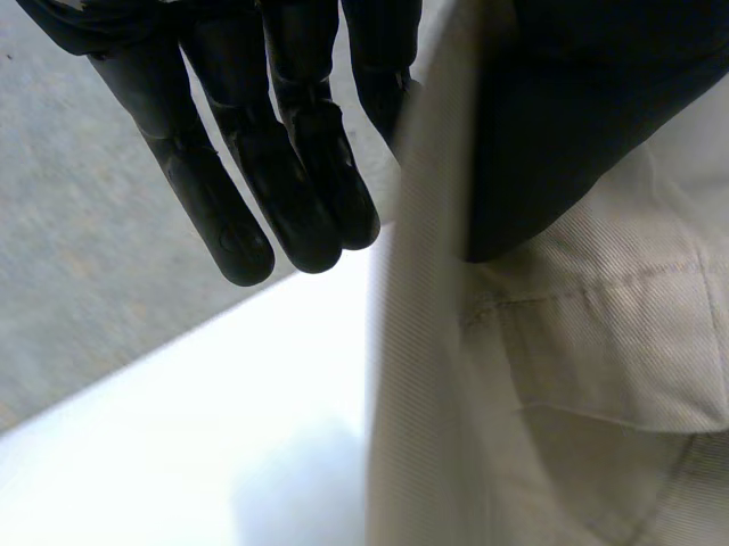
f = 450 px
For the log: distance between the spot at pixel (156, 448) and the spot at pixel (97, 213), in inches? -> Approx. 11.9 in
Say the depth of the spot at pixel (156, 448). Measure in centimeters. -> Approx. 43.2 cm
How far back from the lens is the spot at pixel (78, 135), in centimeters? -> Approx. 52.0 cm
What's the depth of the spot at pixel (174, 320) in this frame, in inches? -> Approx. 24.8 in
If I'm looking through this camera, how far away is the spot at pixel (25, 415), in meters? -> Approx. 0.573 m
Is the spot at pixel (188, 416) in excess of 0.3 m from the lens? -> Yes
